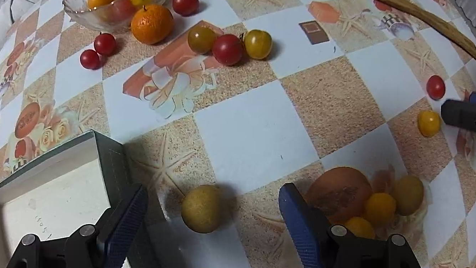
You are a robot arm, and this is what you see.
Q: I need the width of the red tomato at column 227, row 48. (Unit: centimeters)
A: 2.2 centimeters
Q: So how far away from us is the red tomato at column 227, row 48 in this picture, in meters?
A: 0.145 meters
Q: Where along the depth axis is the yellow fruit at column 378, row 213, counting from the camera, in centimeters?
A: 9.8 centimeters
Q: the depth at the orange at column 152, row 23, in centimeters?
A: 15.8 centimeters
